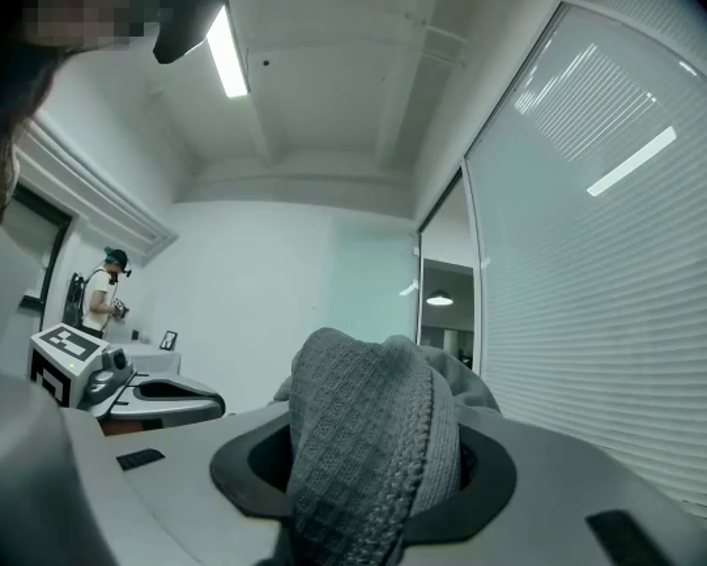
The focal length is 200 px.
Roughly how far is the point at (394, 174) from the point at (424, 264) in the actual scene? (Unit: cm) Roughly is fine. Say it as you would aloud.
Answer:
one hundred twenty-three centimetres
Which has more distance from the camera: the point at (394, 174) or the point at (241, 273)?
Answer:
the point at (394, 174)
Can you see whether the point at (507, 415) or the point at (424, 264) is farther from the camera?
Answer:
the point at (424, 264)
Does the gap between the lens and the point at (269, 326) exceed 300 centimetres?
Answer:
no
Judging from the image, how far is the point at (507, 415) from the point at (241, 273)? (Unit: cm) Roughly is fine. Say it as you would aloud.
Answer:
two hundred twenty-one centimetres
